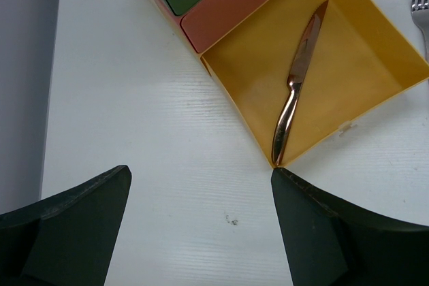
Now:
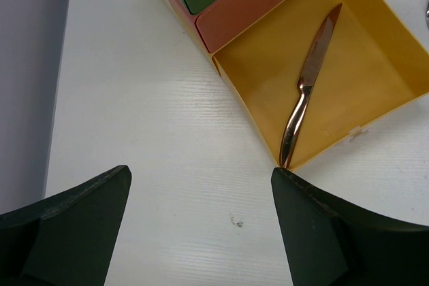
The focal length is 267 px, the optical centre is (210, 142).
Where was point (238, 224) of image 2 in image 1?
[233, 222]
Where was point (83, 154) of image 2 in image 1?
[78, 158]
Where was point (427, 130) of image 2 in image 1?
[415, 122]
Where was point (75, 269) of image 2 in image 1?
on the gripper
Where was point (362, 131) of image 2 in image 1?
[351, 126]
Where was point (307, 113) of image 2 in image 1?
[297, 109]
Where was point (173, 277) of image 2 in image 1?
[170, 277]
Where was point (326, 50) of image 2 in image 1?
[314, 46]
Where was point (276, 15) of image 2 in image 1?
[264, 13]
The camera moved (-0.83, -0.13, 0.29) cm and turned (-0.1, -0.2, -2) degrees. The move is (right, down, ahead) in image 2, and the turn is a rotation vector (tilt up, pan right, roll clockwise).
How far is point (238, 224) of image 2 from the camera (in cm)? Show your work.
Match in image 1: (233, 222)
Lens distortion: small
Corrected for the turn = (233, 222) rotated by (0.1, 0.2, 2) degrees = (231, 222)
Shift in x = 231 - 238 = -7 px, too small to triangulate
Depth by eye ≈ 33.0 cm
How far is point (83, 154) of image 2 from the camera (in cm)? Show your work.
Match in image 1: (78, 158)
Lens distortion: small
Corrected for the turn = (78, 158) rotated by (0.1, 0.2, 2) degrees = (79, 153)
Shift in x = 79 - 83 = -4 px, too small to triangulate
Depth by eye ≈ 38.5 cm
